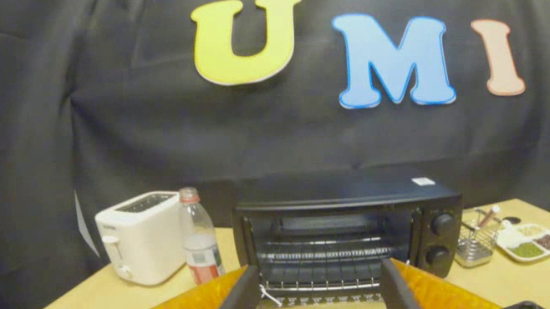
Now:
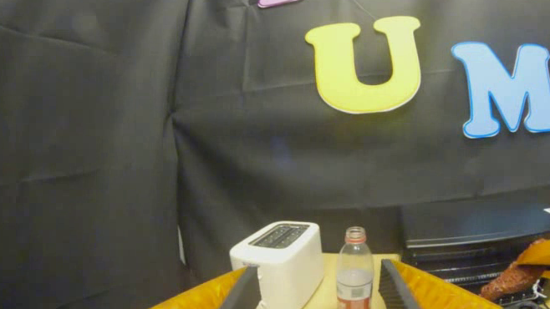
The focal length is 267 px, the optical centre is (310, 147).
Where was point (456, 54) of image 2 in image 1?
[336, 26]
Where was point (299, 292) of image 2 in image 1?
[161, 259]
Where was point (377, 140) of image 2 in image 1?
[248, 111]
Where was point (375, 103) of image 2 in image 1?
[247, 73]
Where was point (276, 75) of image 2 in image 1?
[162, 51]
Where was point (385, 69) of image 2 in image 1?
[261, 41]
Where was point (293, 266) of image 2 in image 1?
[149, 230]
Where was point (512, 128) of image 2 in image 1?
[396, 99]
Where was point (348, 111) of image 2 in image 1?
[220, 82]
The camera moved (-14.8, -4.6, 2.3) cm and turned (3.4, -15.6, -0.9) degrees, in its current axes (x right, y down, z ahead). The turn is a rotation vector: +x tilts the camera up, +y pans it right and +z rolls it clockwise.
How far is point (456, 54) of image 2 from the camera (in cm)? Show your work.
Match in image 1: (336, 26)
Lens distortion: too large to triangulate
Depth ≈ 63.2 cm
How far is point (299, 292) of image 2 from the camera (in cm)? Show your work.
Match in image 1: (161, 259)
Lens distortion: too large to triangulate
Depth ≈ 43.3 cm
